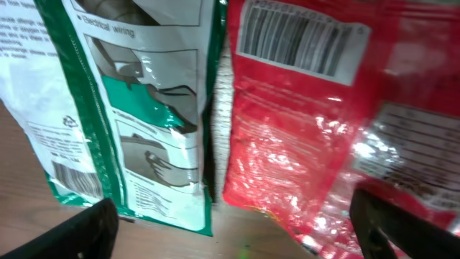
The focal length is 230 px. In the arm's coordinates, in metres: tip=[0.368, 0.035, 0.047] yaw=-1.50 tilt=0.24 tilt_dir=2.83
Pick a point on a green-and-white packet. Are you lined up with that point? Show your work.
Green-and-white packet: pixel (136, 108)
Going straight down, the gripper lands at: (233, 157)
Error right in the picture ≈ -0.047 m
Error up in the picture ≈ 0.025 m
Picture right, in the arm's axes = (cos(yaw), sin(yaw)) = (cos(-1.50), sin(-1.50)) = (0.071, -0.997)
Picture up, in the arm's axes = (-sin(yaw), cos(yaw)) = (0.997, 0.071)
Move = error right * picture right + error up * picture up = -0.047 * (0.071, -0.997) + 0.025 * (0.997, 0.071) = (0.022, 0.049) m
Target = tip + move = (0.368, 0.035) + (0.022, 0.049) = (0.390, 0.084) m
Length of the move = sqrt(0.022^2 + 0.049^2) = 0.054 m
Lined up (within 0.02 m)? 0.054 >= 0.02, so no
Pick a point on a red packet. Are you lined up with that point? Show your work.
Red packet: pixel (302, 144)
Going straight down, the gripper lands at: (233, 157)
Error right in the picture ≈ 0.028 m
Error up in the picture ≈ 0.023 m
Picture right, in the arm's axes = (cos(yaw), sin(yaw)) = (cos(-1.50), sin(-1.50)) = (0.071, -0.997)
Picture up, in the arm's axes = (-sin(yaw), cos(yaw)) = (0.997, 0.071)
Move = error right * picture right + error up * picture up = 0.028 * (0.071, -0.997) + 0.023 * (0.997, 0.071) = (0.025, -0.026) m
Target = tip + move = (0.368, 0.035) + (0.025, -0.026) = (0.393, 0.009) m
Length of the move = sqrt(0.025^2 + (-0.026)^2) = 0.036 m
Lined up (within 0.02 m)? 0.036 >= 0.02, so no
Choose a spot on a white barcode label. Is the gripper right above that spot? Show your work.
White barcode label: pixel (298, 44)
Going straight down, the gripper lands at: (233, 157)
Error right in the picture ≈ 0.020 m
Error up in the picture ≈ 0.061 m
Picture right, in the arm's axes = (cos(yaw), sin(yaw)) = (cos(-1.50), sin(-1.50)) = (0.071, -0.997)
Picture up, in the arm's axes = (-sin(yaw), cos(yaw)) = (0.997, 0.071)
Move = error right * picture right + error up * picture up = 0.020 * (0.071, -0.997) + 0.061 * (0.997, 0.071) = (0.062, -0.016) m
Target = tip + move = (0.368, 0.035) + (0.062, -0.016) = (0.430, 0.019) m
Length of the move = sqrt(0.062^2 + (-0.016)^2) = 0.064 m
Lined up (within 0.02 m)? 0.064 >= 0.02, so no
